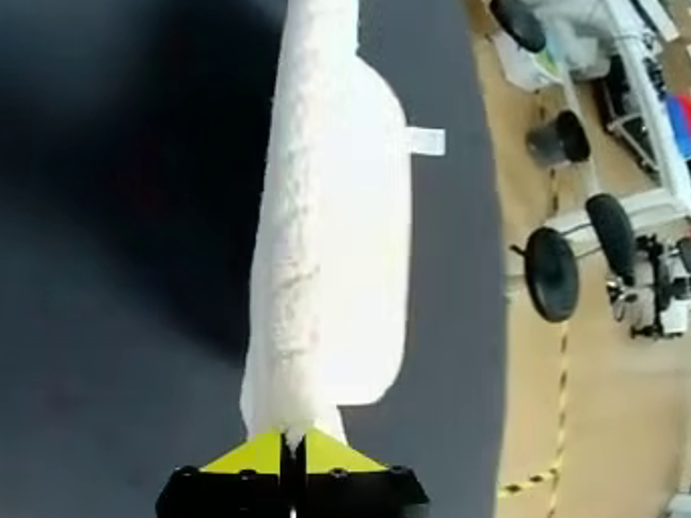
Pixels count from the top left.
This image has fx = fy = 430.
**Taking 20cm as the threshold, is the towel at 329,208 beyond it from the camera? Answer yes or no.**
no

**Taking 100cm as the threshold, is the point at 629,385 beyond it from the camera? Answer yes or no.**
yes

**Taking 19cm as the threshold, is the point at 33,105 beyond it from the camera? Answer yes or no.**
yes

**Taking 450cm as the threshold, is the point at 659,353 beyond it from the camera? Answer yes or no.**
no

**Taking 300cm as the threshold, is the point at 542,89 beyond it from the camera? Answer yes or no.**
no

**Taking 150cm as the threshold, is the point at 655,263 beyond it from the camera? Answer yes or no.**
yes

